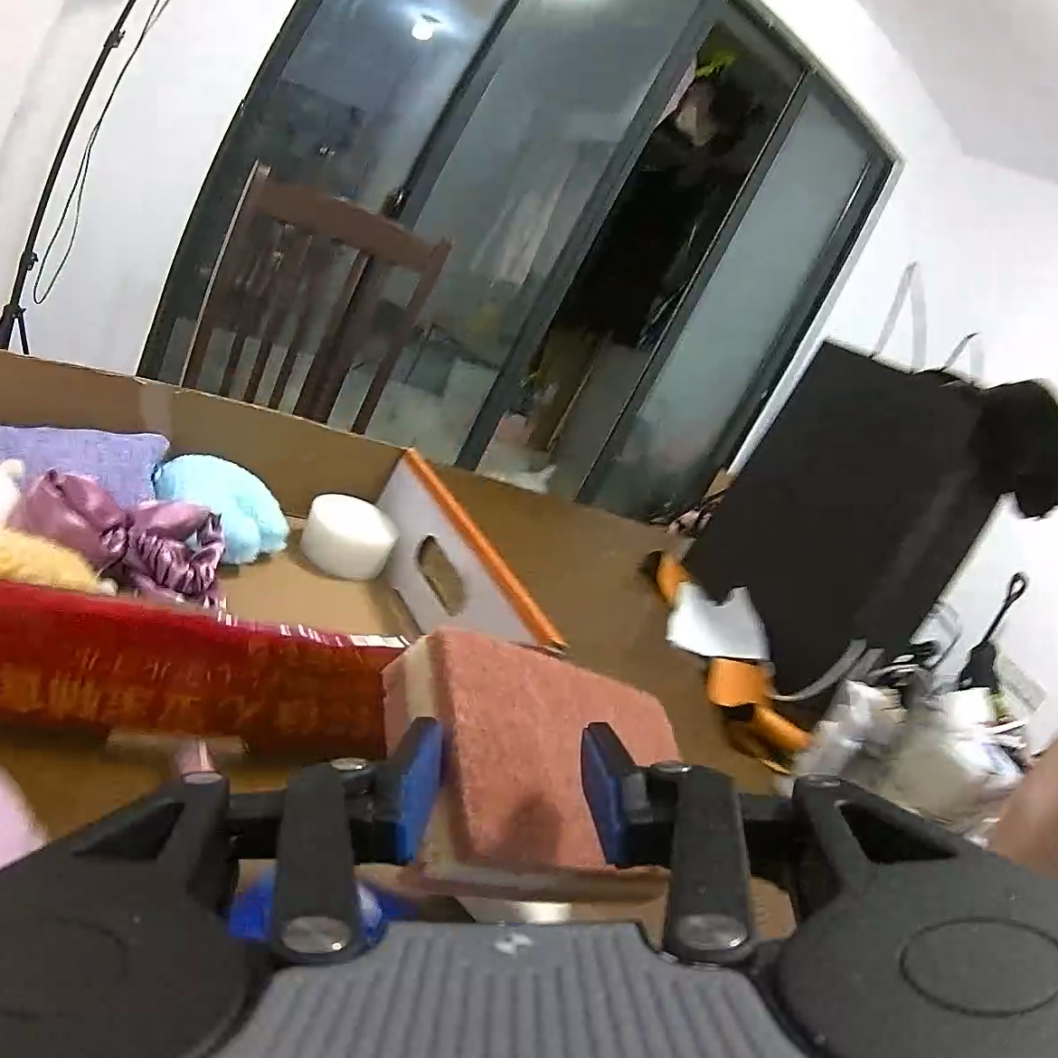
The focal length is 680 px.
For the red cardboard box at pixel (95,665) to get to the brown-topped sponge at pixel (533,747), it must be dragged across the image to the right.
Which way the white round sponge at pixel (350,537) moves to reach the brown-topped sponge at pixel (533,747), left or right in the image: right.
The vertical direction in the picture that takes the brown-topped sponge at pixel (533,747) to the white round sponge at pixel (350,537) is up.
